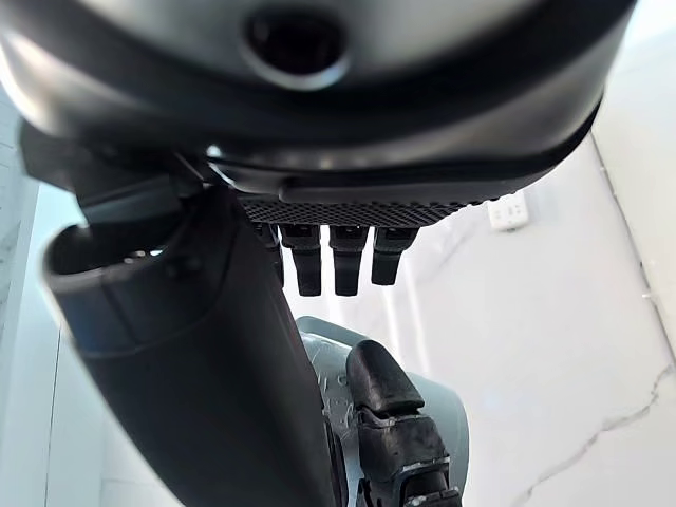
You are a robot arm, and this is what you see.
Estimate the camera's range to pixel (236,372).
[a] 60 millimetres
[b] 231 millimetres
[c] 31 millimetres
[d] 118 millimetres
[a] 60 millimetres
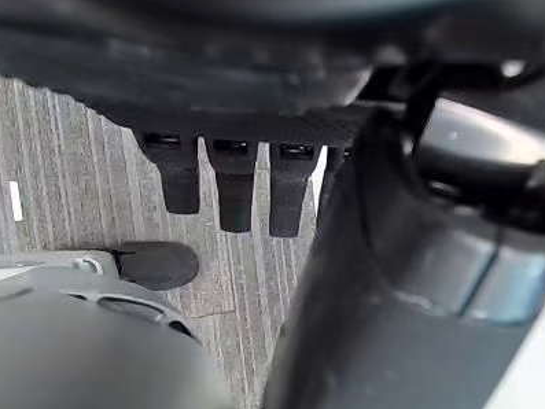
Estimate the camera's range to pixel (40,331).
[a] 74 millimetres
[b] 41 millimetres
[a] 74 millimetres
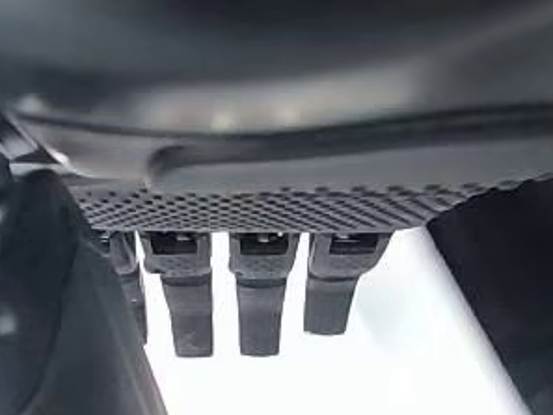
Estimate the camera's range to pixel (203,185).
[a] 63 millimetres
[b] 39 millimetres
[a] 63 millimetres
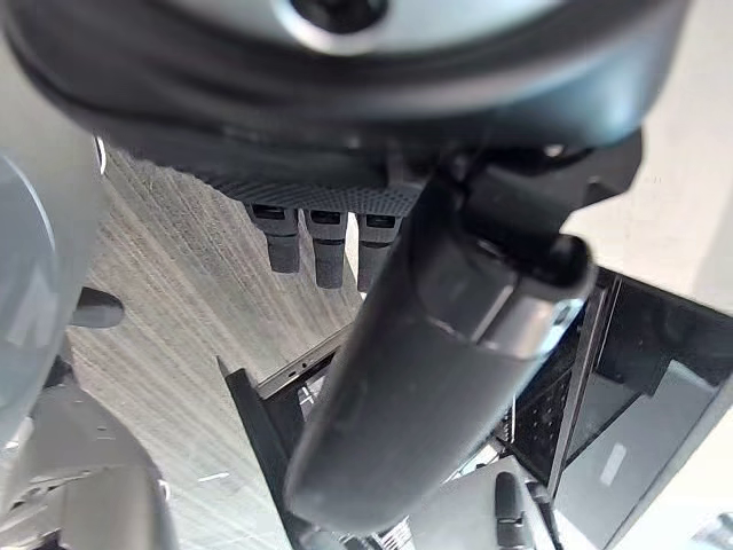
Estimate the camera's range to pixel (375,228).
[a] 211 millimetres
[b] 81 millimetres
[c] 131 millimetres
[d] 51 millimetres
[c] 131 millimetres
